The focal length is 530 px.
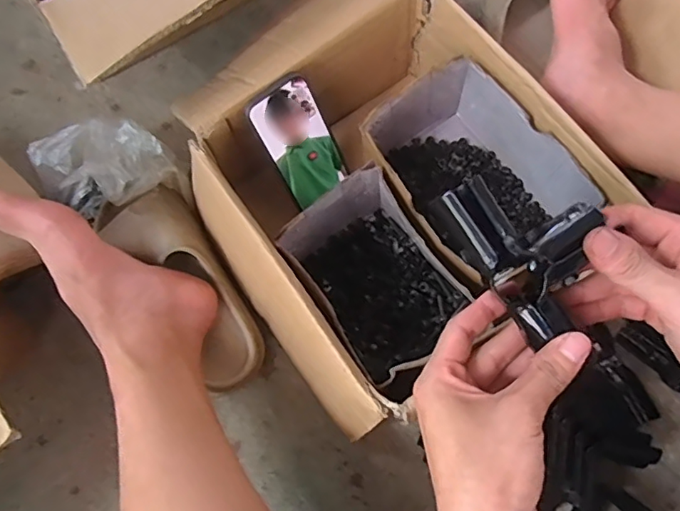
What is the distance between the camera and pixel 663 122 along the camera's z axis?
0.485 metres

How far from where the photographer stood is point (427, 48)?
0.598 metres

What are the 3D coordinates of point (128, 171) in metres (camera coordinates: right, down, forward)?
(-0.217, -0.086, 0.540)

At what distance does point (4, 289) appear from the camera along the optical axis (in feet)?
1.844

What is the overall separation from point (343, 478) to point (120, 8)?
0.516 meters

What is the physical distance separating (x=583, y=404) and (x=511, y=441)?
9.55 inches

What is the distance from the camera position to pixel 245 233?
466 millimetres

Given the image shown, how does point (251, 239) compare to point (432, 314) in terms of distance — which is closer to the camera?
point (251, 239)

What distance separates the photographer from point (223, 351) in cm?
53.1

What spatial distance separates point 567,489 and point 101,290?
452 mm

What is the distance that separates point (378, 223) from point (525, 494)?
0.362 metres

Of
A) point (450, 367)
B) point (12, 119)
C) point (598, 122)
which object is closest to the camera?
point (450, 367)

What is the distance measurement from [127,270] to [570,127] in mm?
428

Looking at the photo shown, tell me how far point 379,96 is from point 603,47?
24.7 centimetres

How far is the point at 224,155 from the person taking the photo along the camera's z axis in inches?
20.76

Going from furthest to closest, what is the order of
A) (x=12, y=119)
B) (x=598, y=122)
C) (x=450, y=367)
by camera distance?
(x=12, y=119) → (x=598, y=122) → (x=450, y=367)

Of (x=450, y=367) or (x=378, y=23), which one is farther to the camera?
(x=378, y=23)

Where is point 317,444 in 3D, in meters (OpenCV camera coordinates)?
(-0.023, 0.192, 0.538)

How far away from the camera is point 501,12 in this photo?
0.605 meters

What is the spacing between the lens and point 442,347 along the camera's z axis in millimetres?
328

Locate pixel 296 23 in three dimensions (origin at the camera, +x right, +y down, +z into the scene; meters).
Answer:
(-0.045, -0.243, 0.553)

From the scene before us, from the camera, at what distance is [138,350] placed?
450mm

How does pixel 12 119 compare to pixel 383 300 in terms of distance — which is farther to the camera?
pixel 12 119
